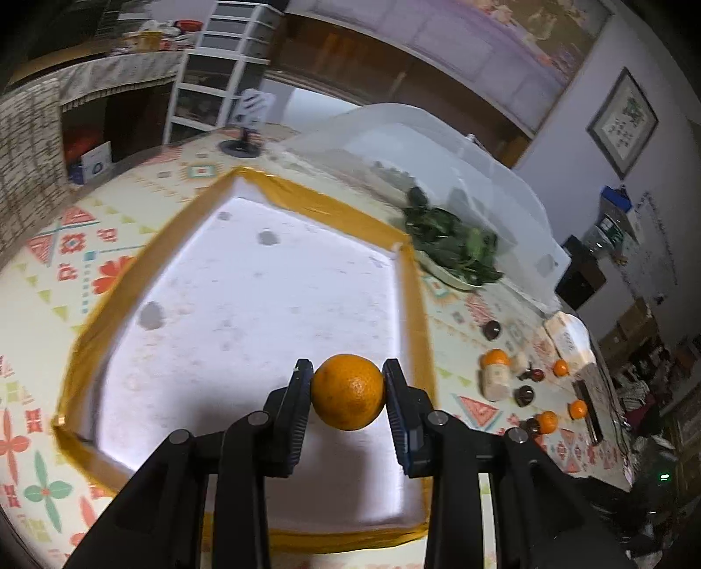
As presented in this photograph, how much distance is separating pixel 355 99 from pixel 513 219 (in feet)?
3.847

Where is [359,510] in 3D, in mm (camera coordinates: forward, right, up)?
(139, 8, -143)

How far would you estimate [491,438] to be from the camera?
0.225 feet

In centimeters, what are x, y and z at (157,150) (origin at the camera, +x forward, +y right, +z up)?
(29.6, -29.9, 22.9)

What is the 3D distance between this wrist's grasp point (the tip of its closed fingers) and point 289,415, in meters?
0.052

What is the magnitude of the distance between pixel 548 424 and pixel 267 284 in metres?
0.380

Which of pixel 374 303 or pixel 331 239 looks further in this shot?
pixel 331 239

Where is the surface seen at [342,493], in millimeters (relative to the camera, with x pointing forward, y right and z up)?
(143, -3, -130)

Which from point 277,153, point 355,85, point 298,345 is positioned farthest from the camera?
point 355,85

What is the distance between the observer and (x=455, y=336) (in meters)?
0.312

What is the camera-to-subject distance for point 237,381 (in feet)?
0.543

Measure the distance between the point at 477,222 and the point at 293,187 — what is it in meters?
0.342

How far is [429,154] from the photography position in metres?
0.507

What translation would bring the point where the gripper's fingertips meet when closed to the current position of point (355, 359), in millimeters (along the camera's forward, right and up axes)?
(-20, 4, 9)

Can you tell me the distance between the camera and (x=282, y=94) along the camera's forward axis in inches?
44.98

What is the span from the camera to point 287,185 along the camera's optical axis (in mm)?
292

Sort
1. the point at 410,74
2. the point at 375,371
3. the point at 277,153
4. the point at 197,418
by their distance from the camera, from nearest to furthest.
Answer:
the point at 375,371
the point at 197,418
the point at 277,153
the point at 410,74

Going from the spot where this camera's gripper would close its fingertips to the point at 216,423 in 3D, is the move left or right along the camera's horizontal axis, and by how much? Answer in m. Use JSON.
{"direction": "left", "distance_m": 0.081}

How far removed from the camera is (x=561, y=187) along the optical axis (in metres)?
1.154

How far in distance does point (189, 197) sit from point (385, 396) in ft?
0.996

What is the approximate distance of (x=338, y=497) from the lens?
140 mm

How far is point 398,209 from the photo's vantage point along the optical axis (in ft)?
1.558

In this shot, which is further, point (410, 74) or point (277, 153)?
point (410, 74)

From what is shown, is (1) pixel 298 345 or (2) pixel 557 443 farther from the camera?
(2) pixel 557 443

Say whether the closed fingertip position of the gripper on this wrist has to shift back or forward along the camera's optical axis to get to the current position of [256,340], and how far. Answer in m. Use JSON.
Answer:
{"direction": "forward", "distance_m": 0.061}

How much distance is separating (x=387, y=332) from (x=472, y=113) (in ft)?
4.943

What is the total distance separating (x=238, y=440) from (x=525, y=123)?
5.489 feet
